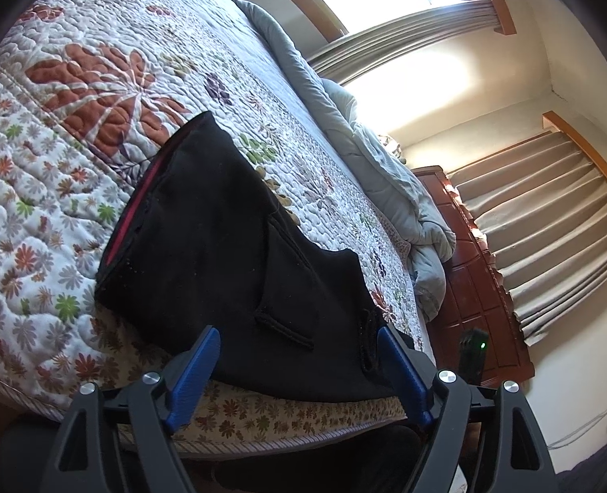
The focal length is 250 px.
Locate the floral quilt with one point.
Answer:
(79,157)

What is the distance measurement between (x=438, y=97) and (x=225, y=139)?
2.579 meters

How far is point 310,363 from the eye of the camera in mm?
200

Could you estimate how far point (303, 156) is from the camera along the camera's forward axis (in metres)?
0.543

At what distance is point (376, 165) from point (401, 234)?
32.9 cm

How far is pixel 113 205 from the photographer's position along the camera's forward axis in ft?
0.399

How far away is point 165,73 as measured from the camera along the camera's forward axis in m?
0.203

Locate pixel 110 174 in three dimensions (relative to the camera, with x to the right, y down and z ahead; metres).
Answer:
(-0.131, -0.052, 0.125)

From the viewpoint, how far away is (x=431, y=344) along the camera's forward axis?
1.146m

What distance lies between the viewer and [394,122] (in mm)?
2075

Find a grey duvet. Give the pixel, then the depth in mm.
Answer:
(379,157), 1077 mm

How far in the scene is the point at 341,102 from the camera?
3.895ft

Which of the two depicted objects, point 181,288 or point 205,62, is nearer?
point 181,288

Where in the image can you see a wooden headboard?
(471,269)

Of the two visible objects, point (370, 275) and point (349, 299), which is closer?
point (349, 299)

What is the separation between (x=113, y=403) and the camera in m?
0.051

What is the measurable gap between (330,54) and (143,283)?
2039mm

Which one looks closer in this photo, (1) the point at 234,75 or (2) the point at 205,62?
(2) the point at 205,62

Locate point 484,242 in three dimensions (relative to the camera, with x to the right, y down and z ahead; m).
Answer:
(1.211, -0.045, 1.326)

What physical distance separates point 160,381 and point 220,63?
523 mm
